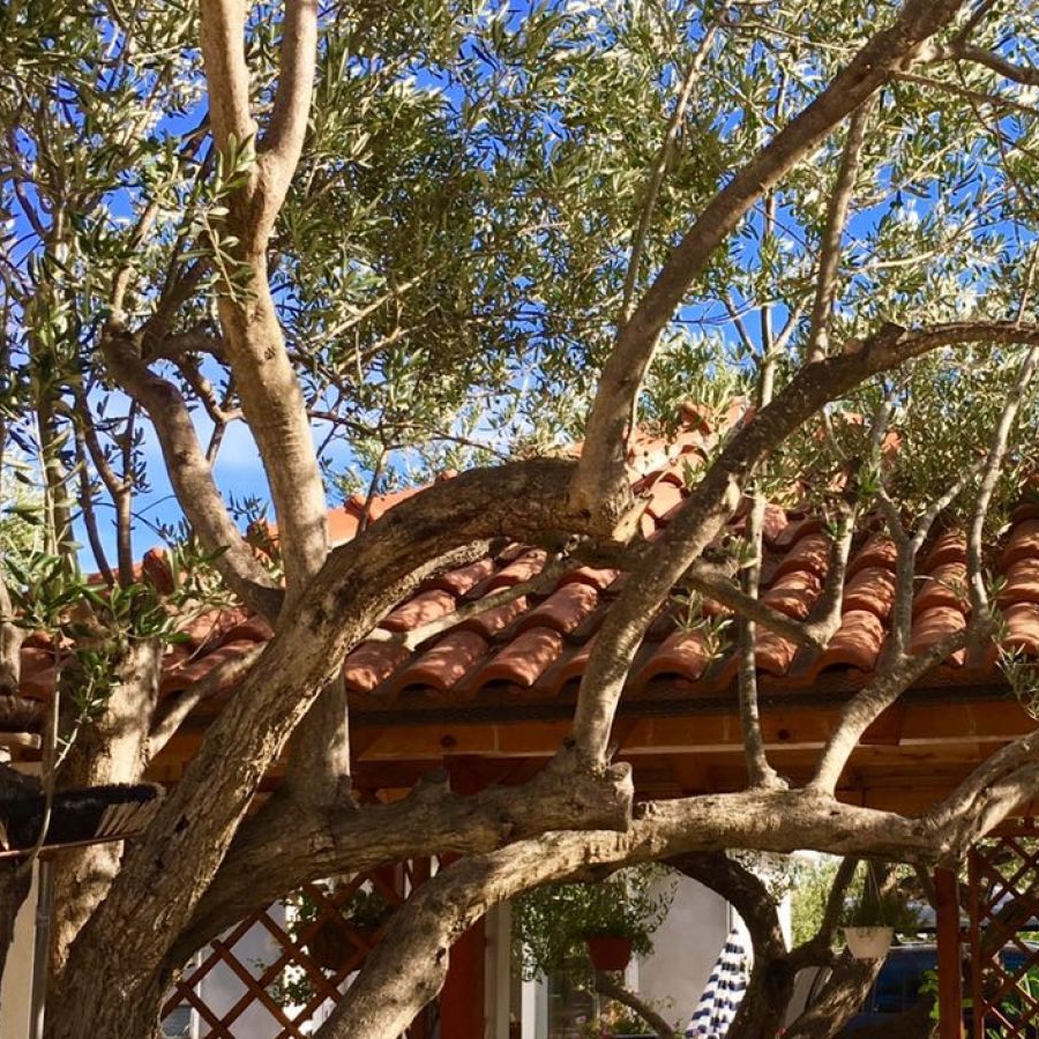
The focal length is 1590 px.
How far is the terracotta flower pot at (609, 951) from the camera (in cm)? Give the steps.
Edges: (586, 949), (633, 949)
Actual size ≈ 33.2 cm
Size in pixels = 633 − 586 = 47 px
Depth = focal length × actual size ÷ size in pixels = 1590 × 33.2 ÷ 47 = 1123.1 cm
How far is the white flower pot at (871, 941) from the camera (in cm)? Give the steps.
Edges: (845, 939), (894, 939)
Actual size ≈ 28.0 cm
Size in pixels = 894 − 845 = 49 px
Depth = focal length × actual size ÷ size in pixels = 1590 × 28.0 ÷ 49 = 908.6 cm
